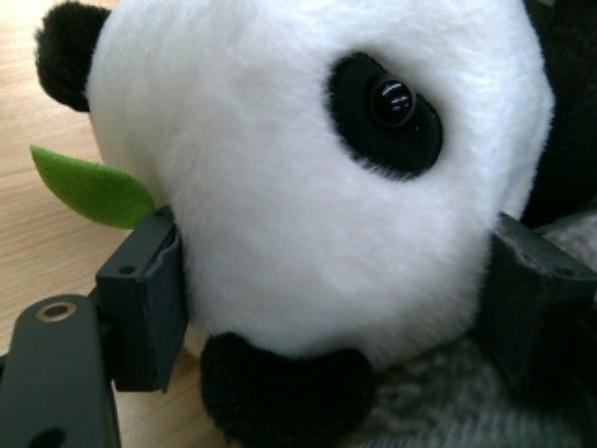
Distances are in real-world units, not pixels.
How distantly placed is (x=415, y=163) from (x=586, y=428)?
56 millimetres

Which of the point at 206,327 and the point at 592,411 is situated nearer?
the point at 592,411

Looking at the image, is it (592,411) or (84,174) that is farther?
(84,174)

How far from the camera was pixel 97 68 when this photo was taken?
0.337ft

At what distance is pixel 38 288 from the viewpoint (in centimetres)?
12.7

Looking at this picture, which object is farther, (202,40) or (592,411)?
(202,40)

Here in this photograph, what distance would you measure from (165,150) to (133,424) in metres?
0.080

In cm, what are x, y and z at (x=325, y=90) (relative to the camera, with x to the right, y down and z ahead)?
(0.6, -2.8, 8.5)

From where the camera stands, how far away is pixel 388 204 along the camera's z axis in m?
0.089

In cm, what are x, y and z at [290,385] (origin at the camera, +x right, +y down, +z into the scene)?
(-0.2, 3.5, 8.8)

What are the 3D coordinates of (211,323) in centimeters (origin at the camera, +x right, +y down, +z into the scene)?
(-1.8, 2.1, 8.5)

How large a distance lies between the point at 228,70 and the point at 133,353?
6.0 cm

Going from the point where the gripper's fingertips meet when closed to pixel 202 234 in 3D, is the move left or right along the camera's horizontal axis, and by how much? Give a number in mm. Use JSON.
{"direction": "left", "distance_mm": 26}

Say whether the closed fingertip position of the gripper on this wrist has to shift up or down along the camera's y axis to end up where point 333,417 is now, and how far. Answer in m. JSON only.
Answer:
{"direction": "down", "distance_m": 0.034}

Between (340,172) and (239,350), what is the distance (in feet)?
0.143

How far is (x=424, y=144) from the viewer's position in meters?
0.091

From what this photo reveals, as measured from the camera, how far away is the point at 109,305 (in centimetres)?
6.9

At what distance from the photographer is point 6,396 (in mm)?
49

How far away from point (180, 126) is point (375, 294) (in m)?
0.059

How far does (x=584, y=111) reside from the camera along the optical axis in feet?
0.366

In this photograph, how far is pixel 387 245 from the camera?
0.089 meters

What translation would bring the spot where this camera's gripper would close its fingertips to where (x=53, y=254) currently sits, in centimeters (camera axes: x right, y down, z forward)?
(-9.0, 0.4, 2.2)

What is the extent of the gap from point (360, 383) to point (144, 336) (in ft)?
0.153

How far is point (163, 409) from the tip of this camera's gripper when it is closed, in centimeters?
6.8

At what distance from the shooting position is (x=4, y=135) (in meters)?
0.155
